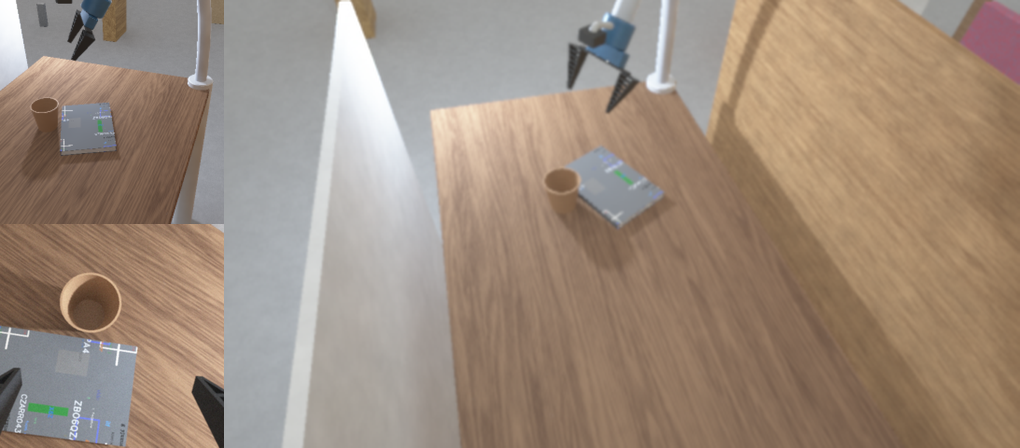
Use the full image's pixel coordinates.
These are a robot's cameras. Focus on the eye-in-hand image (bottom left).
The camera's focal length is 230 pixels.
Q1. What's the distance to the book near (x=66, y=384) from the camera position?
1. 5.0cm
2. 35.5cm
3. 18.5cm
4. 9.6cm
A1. 2

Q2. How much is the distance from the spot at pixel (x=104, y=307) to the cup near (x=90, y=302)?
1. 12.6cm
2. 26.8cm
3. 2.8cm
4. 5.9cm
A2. 3

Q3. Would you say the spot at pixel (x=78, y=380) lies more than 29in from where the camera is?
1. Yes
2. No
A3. 2

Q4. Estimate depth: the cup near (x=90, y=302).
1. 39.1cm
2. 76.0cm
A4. 1

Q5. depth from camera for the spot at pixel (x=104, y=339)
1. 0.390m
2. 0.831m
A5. 1

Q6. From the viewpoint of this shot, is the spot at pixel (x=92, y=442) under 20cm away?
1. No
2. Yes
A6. 1

